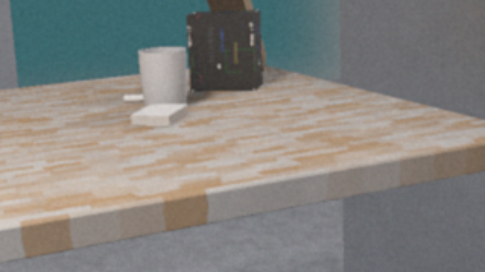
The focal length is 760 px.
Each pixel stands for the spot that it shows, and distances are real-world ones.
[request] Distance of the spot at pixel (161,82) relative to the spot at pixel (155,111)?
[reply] 6.4 centimetres
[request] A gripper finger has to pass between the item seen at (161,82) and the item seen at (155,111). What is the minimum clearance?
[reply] 1.0 centimetres
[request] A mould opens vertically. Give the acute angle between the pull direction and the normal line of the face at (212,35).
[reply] 90 degrees
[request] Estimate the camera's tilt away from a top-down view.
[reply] 76 degrees
